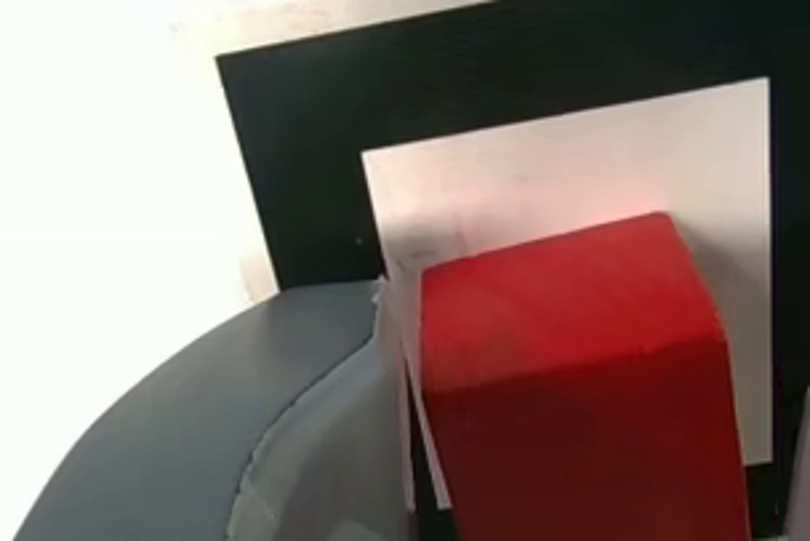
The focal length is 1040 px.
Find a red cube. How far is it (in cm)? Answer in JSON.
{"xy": [574, 387], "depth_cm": 13.6}
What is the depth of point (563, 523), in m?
0.15
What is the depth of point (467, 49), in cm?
15.1
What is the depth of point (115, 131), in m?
0.16
